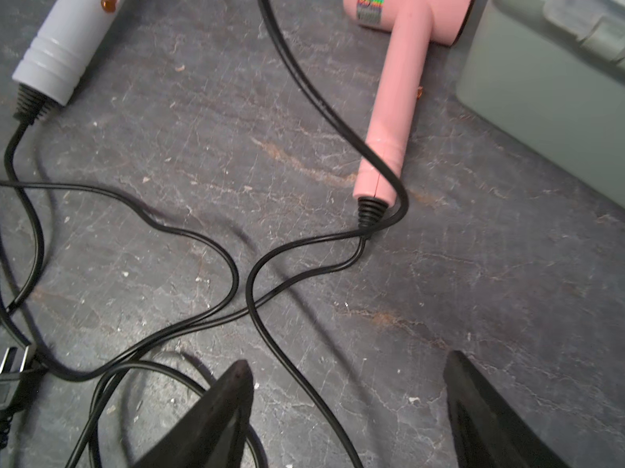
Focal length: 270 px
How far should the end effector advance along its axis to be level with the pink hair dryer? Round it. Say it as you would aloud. Twenty-one centimetres
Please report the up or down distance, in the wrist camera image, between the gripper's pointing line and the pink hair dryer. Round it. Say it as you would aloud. Up: thirteen centimetres
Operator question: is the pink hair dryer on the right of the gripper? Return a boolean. True
